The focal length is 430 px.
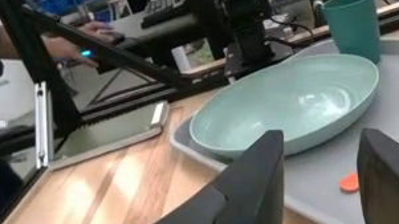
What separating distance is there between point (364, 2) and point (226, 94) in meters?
0.246

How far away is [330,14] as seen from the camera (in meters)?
0.593

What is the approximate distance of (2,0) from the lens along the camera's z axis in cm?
74.7

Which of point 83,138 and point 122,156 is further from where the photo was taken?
point 83,138

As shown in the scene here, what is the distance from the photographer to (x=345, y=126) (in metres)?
0.454

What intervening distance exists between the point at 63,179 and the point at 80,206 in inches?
4.35

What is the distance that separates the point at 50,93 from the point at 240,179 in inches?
31.24

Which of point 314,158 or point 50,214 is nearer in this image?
point 314,158

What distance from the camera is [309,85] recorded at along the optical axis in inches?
24.19

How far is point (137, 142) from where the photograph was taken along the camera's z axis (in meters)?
0.695

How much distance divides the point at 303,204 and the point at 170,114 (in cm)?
42.1

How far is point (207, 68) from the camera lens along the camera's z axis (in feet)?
2.778

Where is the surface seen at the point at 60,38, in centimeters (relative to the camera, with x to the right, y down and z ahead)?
(-25.7, -14.0, 86.3)

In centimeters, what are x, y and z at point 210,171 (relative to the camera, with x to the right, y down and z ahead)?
(1.5, 7.0, 52.4)

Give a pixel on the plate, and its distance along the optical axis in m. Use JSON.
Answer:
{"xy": [288, 101], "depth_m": 0.605}

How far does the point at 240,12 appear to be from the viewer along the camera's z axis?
28.22 inches

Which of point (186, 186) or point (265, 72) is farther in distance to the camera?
point (265, 72)

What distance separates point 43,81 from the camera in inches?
32.03
